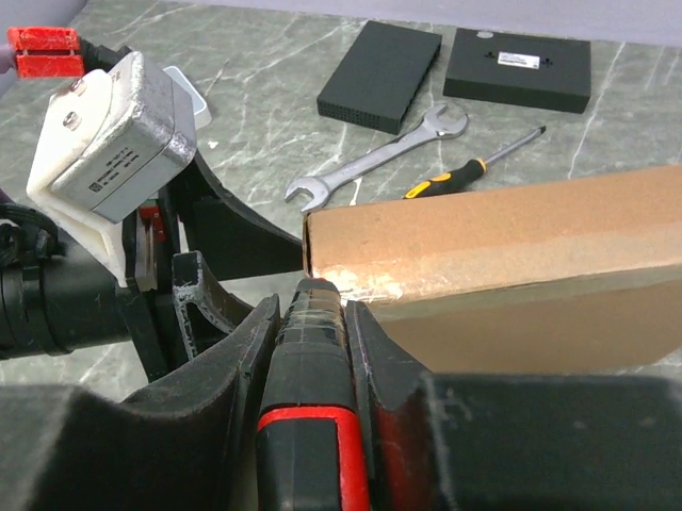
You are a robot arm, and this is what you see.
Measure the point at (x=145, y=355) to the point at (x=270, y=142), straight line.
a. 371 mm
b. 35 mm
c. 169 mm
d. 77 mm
a
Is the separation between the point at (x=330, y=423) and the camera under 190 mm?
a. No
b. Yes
b
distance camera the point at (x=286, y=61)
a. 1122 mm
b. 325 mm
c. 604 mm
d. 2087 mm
c
